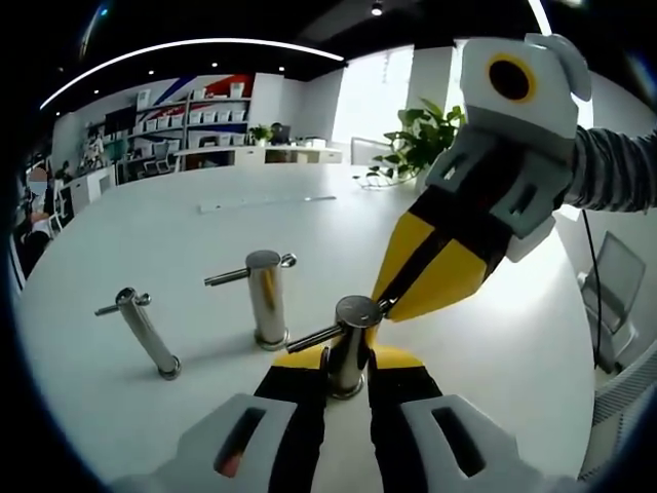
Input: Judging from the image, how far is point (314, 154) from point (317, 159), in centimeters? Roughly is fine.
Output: 12 centimeters
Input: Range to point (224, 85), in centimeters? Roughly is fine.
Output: 338 centimeters
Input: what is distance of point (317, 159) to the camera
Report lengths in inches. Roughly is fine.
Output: 124 inches
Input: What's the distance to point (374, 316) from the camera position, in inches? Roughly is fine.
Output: 3 inches
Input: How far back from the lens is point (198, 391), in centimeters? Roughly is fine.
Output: 9 centimeters
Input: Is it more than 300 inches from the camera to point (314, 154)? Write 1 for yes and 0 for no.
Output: 0
